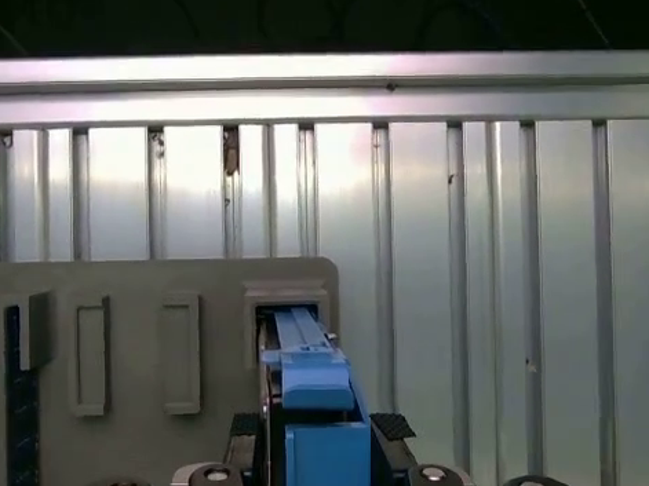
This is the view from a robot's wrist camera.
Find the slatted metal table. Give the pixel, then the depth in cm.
531,276, 30.5 centimeters
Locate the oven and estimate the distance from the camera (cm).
I don't see an oven.
